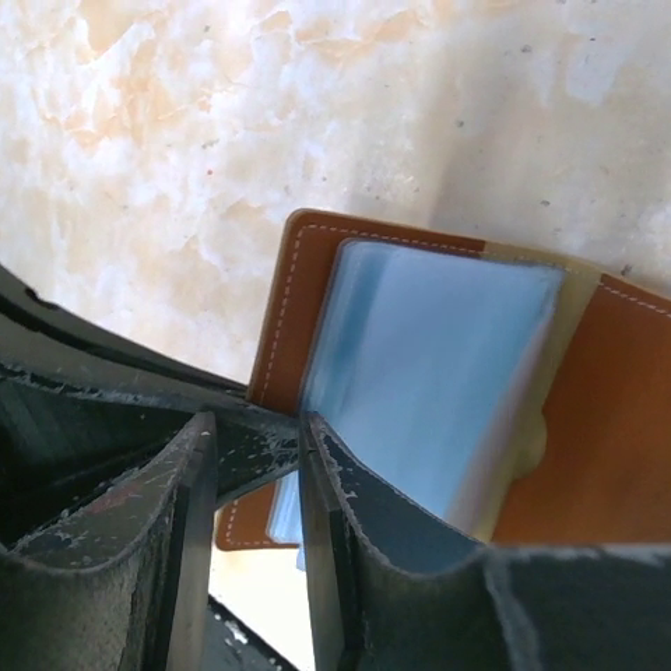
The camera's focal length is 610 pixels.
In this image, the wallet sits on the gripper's right.
